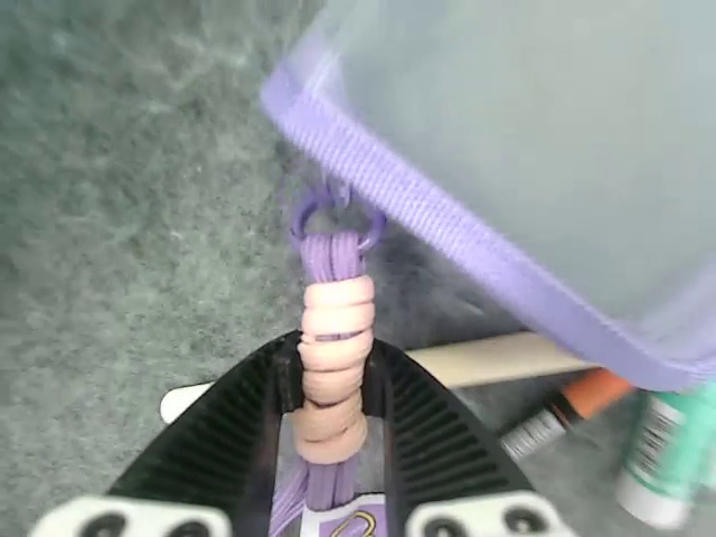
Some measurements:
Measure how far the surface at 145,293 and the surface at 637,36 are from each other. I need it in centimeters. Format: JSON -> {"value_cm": 14.6}
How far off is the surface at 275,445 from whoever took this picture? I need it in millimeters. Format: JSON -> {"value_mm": 104}
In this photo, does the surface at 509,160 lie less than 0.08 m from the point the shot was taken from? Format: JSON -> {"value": false}
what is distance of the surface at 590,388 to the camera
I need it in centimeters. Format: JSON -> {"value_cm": 15.3}
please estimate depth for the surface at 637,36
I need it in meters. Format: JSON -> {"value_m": 0.125}
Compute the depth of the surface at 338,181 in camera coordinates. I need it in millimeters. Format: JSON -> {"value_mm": 133}
